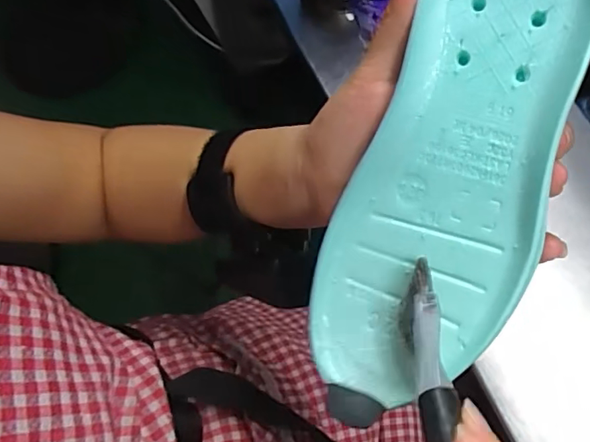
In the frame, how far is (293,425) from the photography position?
39.0cm

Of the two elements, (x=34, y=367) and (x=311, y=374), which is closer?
(x=34, y=367)

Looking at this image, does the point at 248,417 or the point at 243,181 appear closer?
the point at 243,181

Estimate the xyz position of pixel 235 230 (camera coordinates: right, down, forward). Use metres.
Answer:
(-0.031, 0.005, 0.313)

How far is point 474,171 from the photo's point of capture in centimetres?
21.1

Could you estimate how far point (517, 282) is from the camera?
20.8 cm

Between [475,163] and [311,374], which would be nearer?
[475,163]

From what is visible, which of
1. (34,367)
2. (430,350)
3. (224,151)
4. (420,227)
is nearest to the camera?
(430,350)

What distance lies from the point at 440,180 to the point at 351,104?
5.0 cm

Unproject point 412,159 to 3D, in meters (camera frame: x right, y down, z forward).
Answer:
(0.051, -0.027, 0.219)

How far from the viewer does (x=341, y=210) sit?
23.4 cm

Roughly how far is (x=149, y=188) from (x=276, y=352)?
18.3 centimetres

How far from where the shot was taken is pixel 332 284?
239 mm

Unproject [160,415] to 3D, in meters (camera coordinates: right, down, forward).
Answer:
(-0.073, 0.112, 0.334)

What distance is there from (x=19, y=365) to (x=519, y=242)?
21.9cm

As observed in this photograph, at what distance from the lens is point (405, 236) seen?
22.9 cm

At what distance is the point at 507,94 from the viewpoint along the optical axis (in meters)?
0.199

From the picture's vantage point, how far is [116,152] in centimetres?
35.1

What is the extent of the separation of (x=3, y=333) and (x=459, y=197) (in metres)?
0.203

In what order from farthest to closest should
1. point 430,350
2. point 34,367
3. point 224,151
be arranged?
point 224,151, point 34,367, point 430,350

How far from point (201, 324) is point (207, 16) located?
107.7 cm

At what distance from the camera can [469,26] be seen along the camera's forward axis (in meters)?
0.202
